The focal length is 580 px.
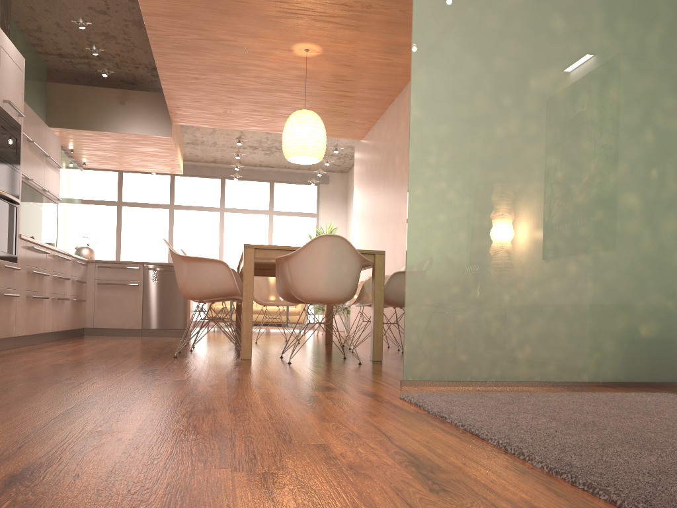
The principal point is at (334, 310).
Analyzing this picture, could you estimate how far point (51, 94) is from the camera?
7.46 m

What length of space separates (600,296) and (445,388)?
98cm

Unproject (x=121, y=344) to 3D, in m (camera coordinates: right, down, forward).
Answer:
(-1.95, 0.31, 5.35)

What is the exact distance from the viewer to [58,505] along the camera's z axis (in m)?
1.00

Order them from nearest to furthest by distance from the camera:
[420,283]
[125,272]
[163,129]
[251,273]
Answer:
[420,283], [251,273], [125,272], [163,129]

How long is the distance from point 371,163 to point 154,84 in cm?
319

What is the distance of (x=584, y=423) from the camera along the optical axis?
5.96 feet

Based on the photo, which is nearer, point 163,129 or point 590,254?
point 590,254

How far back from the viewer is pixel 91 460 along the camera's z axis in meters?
1.29

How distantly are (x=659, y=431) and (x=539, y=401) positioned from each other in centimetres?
58

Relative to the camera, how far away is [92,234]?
1171 cm

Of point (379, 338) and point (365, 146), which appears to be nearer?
point (379, 338)

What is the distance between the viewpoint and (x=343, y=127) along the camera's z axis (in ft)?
25.3

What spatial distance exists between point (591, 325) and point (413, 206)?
1115mm

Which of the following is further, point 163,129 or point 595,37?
point 163,129

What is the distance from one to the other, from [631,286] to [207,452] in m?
2.52

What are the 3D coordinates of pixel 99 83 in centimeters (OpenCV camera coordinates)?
(-321, -310, 798)

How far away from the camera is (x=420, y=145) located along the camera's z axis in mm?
2819

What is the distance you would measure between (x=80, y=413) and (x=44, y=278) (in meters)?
3.90

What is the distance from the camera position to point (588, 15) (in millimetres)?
2986

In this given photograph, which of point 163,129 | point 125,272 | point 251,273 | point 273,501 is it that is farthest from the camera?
point 163,129

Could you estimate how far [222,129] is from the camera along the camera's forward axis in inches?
387

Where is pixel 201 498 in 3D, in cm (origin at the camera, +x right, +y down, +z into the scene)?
(-24, 34, 105)
